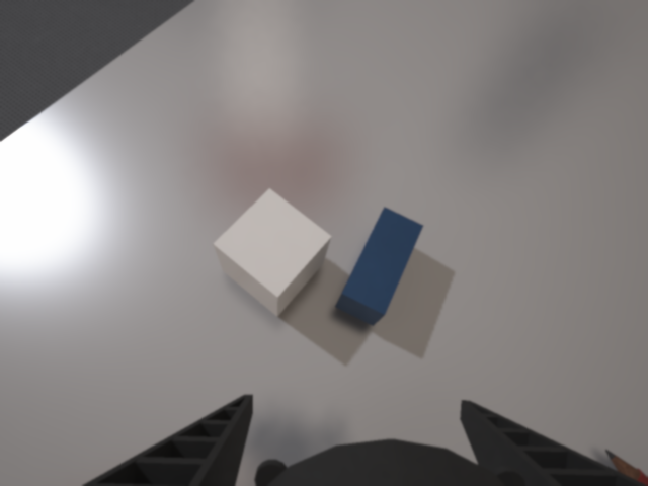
Prompt: Which has the lower depth value, the block at [380, 267] or point [86, 122]?
Response: The block at [380, 267]

Prompt: Please verify whether the lens is less than 13 inches from the cube at [272, 251]. Return a boolean.
Response: True

Prompt: Given point [187, 9] and point [21, 406], return the one closer to the camera.
Response: Point [21, 406]

Prompt: Find the distance between point [3, 314] and the camera. No need to be exact.
Response: About 10 inches

Prompt: Along the viewing direction, how far away is point [400, 379]? No need to be exact.
Response: About 10 inches

Prompt: Camera distance of point [193, 260]? No need to be exact.
Response: About 11 inches

Prompt: What's the camera's distance to point [205, 107]? No need to be exact.
Response: About 13 inches

